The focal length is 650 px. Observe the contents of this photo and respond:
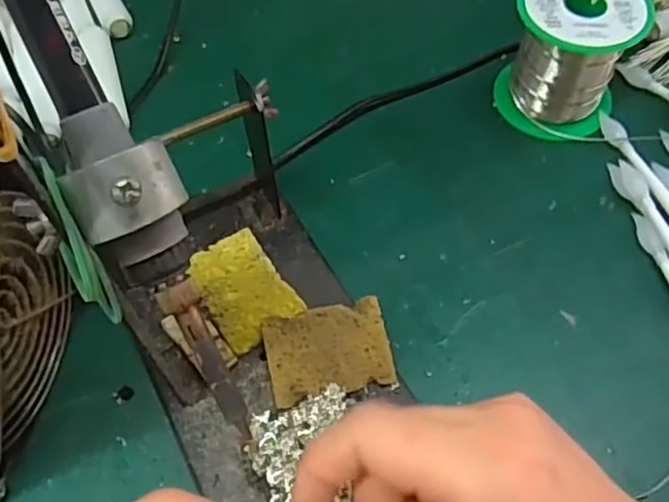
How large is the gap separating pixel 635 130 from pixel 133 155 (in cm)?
31.2

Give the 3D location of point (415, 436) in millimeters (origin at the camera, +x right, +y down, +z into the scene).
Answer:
(23, 52, 186)

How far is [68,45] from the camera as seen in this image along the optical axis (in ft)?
0.578

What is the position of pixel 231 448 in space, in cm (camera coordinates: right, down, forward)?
(-4.5, 8.6, 28.6)

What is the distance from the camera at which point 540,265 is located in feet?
1.120

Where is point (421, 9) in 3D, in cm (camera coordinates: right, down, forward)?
(5.8, -16.2, 43.6)

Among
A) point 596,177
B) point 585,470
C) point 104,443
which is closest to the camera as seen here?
point 585,470

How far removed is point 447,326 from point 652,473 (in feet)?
0.352

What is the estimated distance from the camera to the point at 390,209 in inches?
14.13

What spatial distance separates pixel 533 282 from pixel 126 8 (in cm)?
30.8

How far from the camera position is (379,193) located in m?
0.365

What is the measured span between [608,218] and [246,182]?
19.6 cm

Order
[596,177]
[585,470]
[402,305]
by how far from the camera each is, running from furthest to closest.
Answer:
[596,177] → [402,305] → [585,470]

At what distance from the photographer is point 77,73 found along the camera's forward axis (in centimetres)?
17.8

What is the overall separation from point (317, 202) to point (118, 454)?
161mm

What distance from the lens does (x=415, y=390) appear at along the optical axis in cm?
30.7

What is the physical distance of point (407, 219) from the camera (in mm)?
356

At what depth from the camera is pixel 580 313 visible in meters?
0.327

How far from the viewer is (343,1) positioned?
0.441 m

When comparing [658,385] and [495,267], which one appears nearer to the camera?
[658,385]

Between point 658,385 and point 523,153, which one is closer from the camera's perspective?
point 658,385

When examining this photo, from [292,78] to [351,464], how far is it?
0.917 feet

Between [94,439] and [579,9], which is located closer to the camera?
[94,439]
